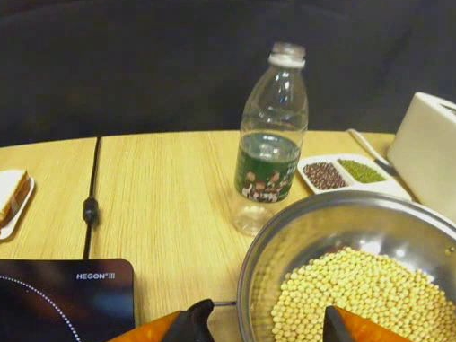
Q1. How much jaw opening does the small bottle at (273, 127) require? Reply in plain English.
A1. The width across the small bottle at (273, 127) works out to 5.8 centimeters.

